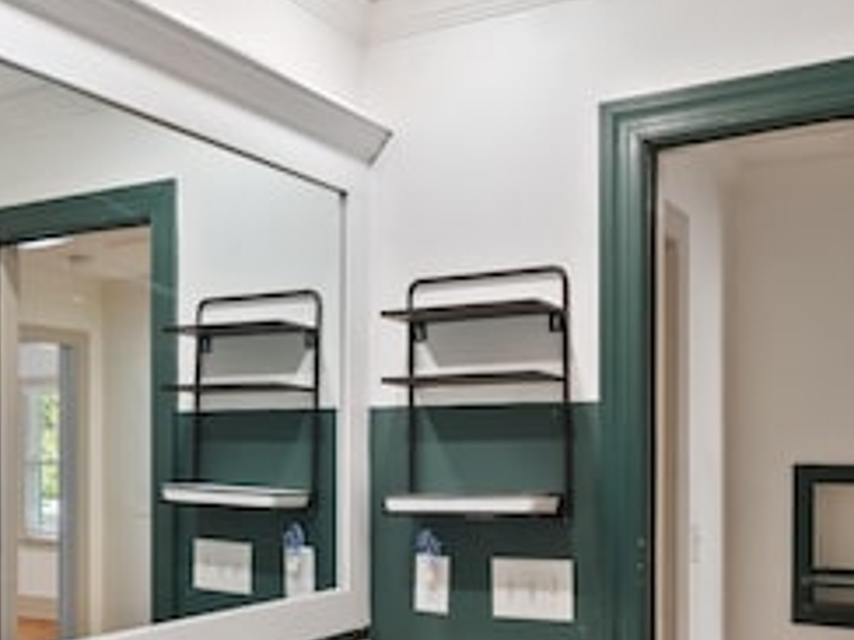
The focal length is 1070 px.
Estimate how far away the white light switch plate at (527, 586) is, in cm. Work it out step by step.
Opposite edges: (491, 590), (575, 590)
Actual size ≈ 17.8 cm
Size in pixels = 575 - 491 = 84 px
Depth = focal length × actual size / size in pixels = 1070 × 17.8 / 84 = 226.7 cm
